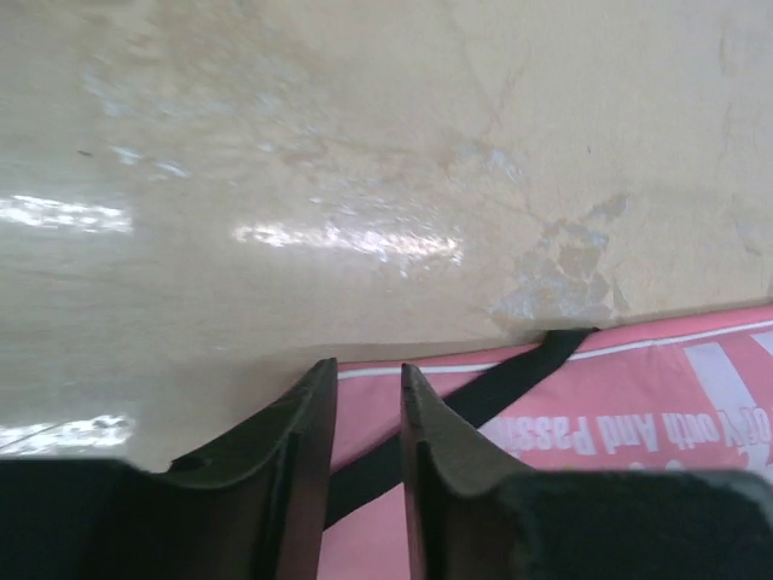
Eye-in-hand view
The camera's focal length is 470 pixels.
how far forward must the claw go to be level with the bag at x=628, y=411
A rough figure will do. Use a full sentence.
Ignoring sideways offset, the bag at x=628, y=411 is ahead of the fingertips along the tool axis by 3 centimetres.

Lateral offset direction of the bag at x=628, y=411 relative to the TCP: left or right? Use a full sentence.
The bag at x=628, y=411 lies to the gripper's right.

